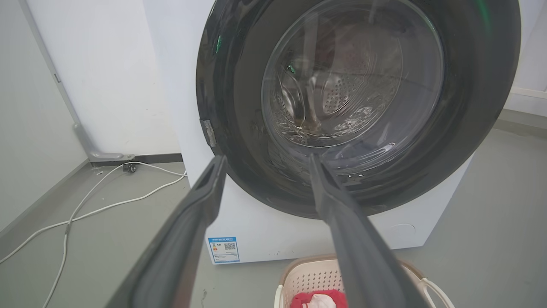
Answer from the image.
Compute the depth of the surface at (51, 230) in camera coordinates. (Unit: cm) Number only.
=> 76
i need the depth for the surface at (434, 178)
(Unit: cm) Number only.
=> 40
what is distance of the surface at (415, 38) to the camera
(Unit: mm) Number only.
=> 322
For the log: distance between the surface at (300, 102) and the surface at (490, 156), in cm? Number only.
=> 121
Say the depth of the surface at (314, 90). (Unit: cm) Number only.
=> 39
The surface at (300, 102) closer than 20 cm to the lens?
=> No
